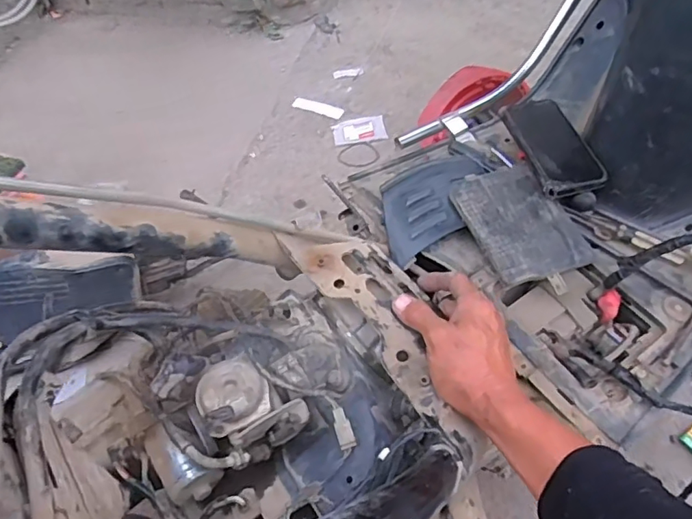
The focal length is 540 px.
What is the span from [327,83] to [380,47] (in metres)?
0.16

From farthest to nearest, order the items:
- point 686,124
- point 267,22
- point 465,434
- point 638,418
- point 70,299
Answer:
1. point 267,22
2. point 70,299
3. point 686,124
4. point 638,418
5. point 465,434

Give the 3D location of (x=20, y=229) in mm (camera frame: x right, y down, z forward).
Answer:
(-229, -21, 384)

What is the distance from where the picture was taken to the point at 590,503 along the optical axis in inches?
13.60

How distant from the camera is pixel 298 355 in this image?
48.3 centimetres

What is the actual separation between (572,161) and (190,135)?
0.86 m

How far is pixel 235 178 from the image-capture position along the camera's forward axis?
3.794 ft

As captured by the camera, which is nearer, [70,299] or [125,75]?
[70,299]

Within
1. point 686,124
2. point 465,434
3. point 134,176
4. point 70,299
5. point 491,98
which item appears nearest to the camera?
point 465,434

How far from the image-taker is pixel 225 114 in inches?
49.78

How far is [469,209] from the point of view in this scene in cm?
63.6

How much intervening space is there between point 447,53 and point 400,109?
21.8 cm

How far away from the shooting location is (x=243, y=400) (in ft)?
1.41

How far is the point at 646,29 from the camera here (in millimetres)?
594

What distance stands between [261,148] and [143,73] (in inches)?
19.63

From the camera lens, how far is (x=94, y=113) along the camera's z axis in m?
1.48

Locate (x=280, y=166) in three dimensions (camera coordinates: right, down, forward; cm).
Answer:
(-14.0, -19.8, 116.1)

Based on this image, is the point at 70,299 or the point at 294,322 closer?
the point at 294,322

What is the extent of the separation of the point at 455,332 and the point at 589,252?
0.27 metres

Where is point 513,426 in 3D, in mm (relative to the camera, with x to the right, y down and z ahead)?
(125, 124, 404)

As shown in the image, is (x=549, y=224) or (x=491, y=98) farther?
(x=491, y=98)

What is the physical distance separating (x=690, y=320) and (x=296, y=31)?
1.14 m

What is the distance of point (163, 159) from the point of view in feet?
3.95
